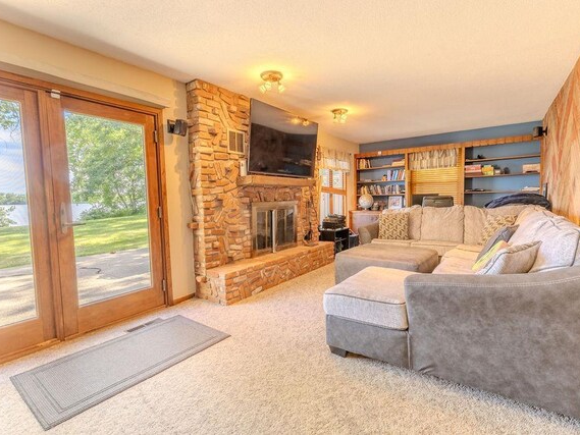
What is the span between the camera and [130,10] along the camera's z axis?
1973 mm

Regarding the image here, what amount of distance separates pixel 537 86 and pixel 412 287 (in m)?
3.14

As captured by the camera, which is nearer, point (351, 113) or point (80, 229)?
point (80, 229)

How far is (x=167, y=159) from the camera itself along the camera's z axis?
3084 mm

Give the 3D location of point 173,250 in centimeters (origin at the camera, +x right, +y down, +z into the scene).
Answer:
(-117, 33, 318)

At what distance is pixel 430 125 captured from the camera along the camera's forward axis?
5130mm

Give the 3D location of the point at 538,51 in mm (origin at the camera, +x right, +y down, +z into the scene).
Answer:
(2041, -1362, 2472)

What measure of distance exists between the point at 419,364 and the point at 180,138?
286 cm

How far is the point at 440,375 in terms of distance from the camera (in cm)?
164

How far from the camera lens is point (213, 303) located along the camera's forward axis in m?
3.18

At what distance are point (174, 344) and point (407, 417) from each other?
1.64m

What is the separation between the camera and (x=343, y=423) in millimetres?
1470

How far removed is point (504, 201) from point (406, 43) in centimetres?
302

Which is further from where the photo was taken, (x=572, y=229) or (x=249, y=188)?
(x=249, y=188)

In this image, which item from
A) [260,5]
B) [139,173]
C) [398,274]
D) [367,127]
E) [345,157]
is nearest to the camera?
[260,5]

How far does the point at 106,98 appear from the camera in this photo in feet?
8.72

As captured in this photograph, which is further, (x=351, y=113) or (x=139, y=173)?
(x=351, y=113)

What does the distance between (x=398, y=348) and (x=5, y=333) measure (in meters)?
2.60

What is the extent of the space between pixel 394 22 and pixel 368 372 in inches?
89.7

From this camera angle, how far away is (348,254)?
11.0 feet

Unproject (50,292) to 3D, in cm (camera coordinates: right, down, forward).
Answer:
(-179, 57, 239)

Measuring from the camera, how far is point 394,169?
20.8 ft

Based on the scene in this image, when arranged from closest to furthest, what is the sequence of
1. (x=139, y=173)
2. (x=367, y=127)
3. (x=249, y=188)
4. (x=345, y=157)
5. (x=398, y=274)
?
(x=398, y=274), (x=139, y=173), (x=249, y=188), (x=367, y=127), (x=345, y=157)
